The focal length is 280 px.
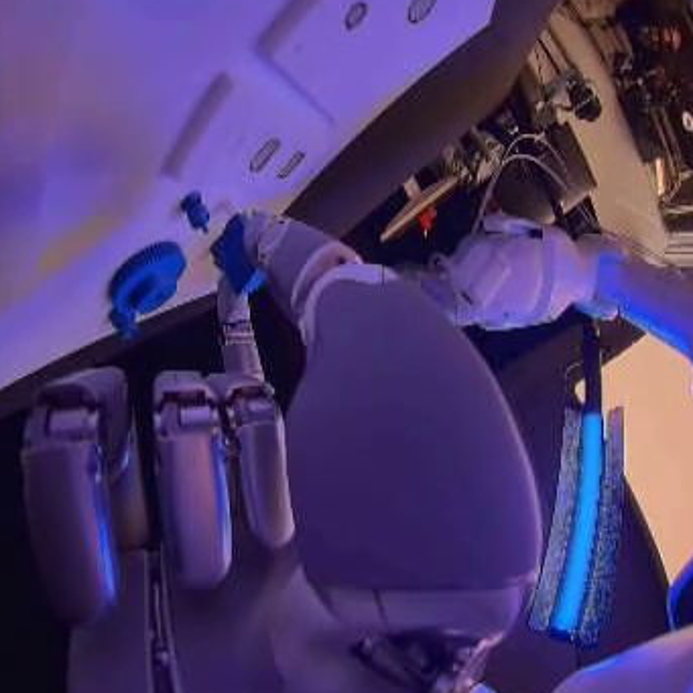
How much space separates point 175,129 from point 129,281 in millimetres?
96

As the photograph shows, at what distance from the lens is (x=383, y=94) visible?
0.184 m

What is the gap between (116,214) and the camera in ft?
0.326

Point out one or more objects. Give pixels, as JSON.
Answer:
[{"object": "small blue block", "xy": [238, 250]}]

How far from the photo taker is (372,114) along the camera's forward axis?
20.6cm

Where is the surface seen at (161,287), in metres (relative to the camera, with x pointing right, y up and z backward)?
(-0.132, 0.035, -0.165)

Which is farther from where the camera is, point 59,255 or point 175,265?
point 175,265

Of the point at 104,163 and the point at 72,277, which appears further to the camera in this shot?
the point at 72,277

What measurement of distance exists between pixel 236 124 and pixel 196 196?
48 millimetres

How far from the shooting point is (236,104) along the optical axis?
10.2 cm

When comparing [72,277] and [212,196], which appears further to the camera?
[212,196]

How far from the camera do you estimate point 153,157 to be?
92 millimetres

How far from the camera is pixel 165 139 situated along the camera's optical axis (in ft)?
0.294

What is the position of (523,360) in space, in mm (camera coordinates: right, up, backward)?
(1993, -126, -2769)

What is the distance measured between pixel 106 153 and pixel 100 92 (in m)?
0.025

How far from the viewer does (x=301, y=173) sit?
0.219m

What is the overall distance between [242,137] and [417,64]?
0.146 m

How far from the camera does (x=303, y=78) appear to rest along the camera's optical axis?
0.116m
